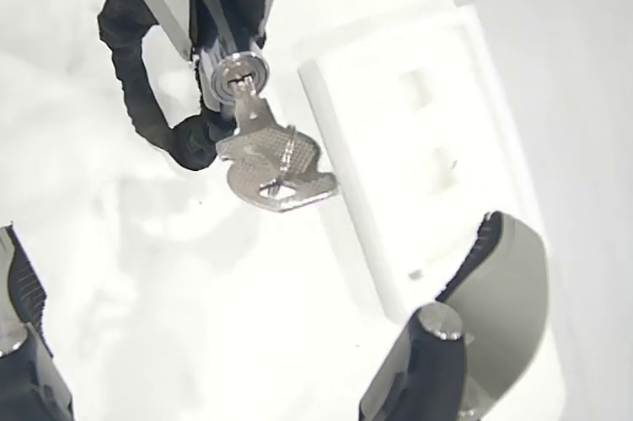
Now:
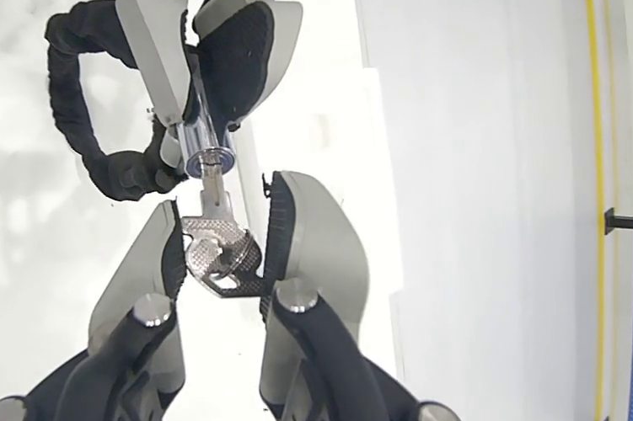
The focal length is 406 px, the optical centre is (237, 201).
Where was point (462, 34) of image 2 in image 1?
out of view
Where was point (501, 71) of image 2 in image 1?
out of view
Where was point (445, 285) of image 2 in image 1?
[618, 255]
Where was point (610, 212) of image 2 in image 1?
out of view
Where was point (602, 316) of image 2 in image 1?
out of view
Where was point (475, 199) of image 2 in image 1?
out of view
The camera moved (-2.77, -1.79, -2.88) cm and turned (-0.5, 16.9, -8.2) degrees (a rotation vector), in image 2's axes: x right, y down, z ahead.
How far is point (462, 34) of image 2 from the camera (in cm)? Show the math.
Match in image 1: out of view, so can't triangulate
Depth ≈ 157.2 cm
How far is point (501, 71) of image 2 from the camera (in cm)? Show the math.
Match in image 1: out of view, so can't triangulate
Depth ≈ 171.8 cm
